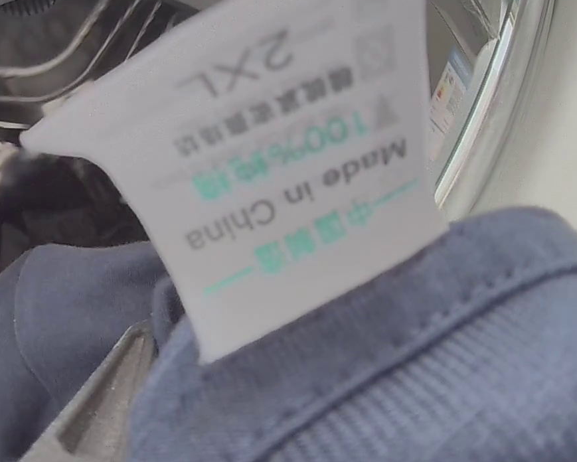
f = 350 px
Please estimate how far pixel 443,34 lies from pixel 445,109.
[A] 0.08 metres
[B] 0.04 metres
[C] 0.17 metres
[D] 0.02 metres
A
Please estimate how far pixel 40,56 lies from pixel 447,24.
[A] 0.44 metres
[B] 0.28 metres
A
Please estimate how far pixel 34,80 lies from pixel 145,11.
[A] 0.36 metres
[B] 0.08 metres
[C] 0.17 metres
C
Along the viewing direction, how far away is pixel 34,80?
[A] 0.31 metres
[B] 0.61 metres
A
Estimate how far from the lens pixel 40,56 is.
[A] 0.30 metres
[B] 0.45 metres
A
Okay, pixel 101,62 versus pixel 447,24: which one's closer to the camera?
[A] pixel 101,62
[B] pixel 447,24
B
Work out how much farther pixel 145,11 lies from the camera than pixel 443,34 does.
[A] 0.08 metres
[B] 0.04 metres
A
